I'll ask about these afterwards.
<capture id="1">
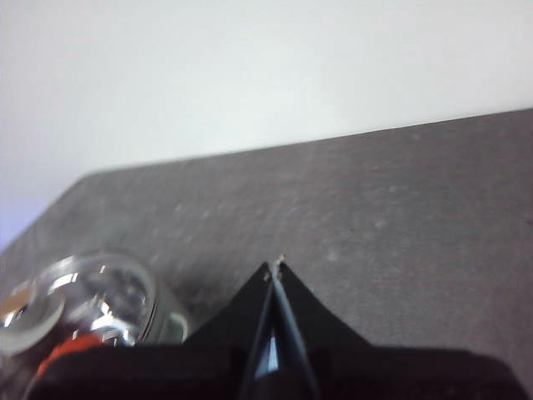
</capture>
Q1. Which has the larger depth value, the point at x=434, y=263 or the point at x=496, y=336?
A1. point at x=434, y=263

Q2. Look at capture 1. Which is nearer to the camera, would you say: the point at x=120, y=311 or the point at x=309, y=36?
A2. point at x=120, y=311

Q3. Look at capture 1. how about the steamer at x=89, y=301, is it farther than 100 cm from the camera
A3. nope

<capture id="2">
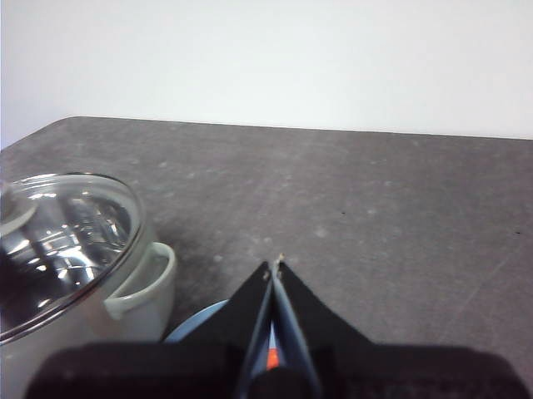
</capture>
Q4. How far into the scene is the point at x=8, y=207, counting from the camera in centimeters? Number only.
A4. 30.6

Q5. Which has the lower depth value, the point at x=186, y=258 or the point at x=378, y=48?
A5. point at x=186, y=258

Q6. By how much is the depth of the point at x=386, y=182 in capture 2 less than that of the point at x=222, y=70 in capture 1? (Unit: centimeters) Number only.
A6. 17.0

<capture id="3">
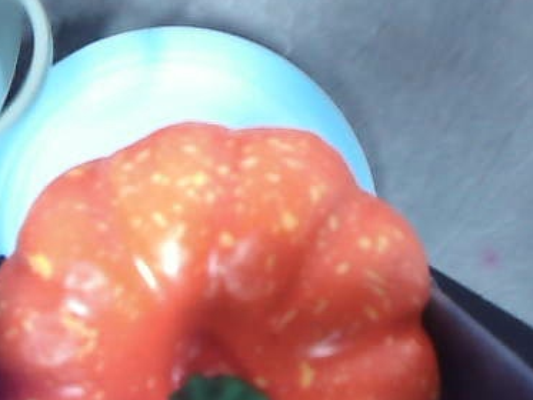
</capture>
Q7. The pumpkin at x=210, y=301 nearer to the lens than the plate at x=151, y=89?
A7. yep

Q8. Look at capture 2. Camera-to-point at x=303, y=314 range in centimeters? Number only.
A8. 9.0

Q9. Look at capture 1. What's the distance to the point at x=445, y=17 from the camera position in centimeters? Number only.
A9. 60.7

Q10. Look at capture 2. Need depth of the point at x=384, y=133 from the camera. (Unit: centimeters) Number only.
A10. 75.6

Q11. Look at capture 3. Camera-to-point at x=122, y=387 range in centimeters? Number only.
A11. 9.1

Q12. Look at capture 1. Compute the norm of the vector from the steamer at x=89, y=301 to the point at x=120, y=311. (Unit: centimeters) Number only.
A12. 4.0

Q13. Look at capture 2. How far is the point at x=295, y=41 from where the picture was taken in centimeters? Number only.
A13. 72.3

